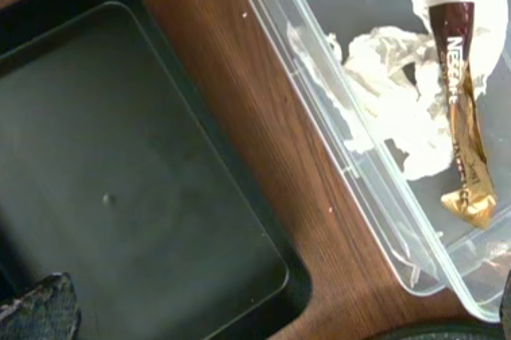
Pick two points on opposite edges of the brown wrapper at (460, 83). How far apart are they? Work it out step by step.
Actual span ≈ 16.8 cm
Edge pixels: (455, 3), (470, 222)
Span in pixels = √((470 − 455)² + (222 − 3)²) = 220 px
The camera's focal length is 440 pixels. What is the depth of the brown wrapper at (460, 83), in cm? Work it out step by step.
Depth = focal length × actual span / span in pixels = 440 × 16.8 / 220 = 33.6 cm
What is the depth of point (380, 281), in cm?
34.8
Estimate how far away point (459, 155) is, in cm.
32.9
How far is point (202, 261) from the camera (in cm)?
32.3
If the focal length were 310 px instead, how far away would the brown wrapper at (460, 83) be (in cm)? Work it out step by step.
Depth = focal length × actual span / span in pixels = 310 × 16.8 / 220 = 23.7 cm
